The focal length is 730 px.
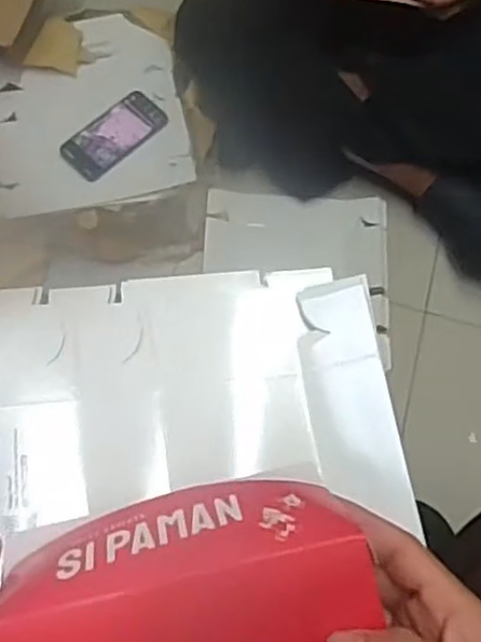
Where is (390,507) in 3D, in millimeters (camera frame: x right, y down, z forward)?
(98, 122, 505)

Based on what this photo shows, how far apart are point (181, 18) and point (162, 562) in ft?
3.29

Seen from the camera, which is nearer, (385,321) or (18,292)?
(18,292)

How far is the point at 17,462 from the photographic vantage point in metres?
0.52

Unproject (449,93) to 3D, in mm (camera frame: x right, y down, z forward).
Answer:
(311, -344, 1106)

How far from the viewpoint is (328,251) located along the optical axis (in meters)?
1.19

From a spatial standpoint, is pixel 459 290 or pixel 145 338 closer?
pixel 145 338

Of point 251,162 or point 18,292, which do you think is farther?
point 251,162

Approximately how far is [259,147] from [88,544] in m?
0.94

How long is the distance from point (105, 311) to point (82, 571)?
0.27 m

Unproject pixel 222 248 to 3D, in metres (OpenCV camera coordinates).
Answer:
(-0.030, -0.119, 1.182)

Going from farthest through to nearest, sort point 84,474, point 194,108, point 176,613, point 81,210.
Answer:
point 194,108, point 81,210, point 84,474, point 176,613

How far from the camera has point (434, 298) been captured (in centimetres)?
119.1

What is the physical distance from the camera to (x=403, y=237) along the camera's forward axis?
1198 millimetres

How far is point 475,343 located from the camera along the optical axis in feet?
3.88

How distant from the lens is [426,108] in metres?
1.13

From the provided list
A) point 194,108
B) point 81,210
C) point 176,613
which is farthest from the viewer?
point 194,108

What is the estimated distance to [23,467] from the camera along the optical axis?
0.52m

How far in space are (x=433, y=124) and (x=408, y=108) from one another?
0.04 m

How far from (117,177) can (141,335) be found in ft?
1.79

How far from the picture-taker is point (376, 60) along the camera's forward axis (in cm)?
112.2

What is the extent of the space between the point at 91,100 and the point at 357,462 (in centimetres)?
79.8

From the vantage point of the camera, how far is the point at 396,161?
117.1 centimetres
